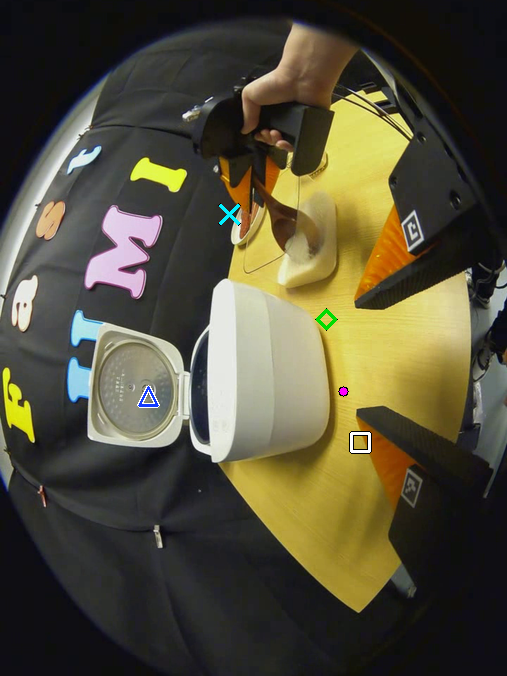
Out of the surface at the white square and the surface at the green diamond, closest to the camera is the surface at the white square.
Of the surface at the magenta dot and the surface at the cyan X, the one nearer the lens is the surface at the magenta dot.
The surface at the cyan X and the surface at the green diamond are 75 centimeters apart.
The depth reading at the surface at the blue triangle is 41 centimeters.
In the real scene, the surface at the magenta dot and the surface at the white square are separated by 8 centimeters, point to point.
